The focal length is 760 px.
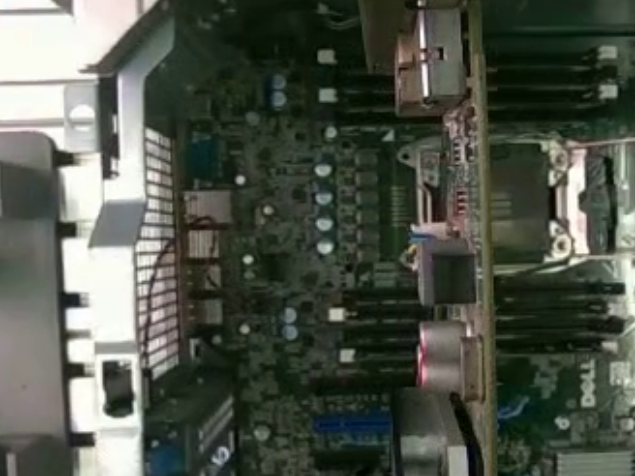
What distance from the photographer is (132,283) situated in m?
0.270

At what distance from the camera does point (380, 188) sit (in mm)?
412

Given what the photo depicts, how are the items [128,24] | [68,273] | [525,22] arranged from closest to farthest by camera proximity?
[128,24] < [525,22] < [68,273]

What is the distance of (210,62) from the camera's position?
357 millimetres

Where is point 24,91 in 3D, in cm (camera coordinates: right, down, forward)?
(-16.2, -8.1, 44.9)

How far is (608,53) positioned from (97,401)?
0.298m

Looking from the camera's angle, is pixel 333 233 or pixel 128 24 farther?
pixel 333 233

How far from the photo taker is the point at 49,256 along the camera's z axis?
1.450ft

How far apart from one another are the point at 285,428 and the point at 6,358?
162 mm

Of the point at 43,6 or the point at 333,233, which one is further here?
the point at 43,6

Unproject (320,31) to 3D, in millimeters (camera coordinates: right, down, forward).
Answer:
(2, -107, 403)

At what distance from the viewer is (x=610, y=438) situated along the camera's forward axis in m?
0.401

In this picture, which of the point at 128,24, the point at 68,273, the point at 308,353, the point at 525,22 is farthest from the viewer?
the point at 68,273

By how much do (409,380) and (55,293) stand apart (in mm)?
203

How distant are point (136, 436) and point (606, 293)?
0.844 feet

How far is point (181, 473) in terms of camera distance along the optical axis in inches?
12.18

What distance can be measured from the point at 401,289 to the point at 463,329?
273 millimetres

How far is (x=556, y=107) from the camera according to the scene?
402 millimetres

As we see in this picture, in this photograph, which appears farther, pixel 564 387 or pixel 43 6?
pixel 43 6

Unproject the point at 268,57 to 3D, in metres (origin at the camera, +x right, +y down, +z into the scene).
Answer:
(-0.025, -0.096, 0.417)

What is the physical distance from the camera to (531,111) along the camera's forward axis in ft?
1.325

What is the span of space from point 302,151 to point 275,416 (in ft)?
0.475

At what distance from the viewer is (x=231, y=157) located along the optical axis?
420 millimetres
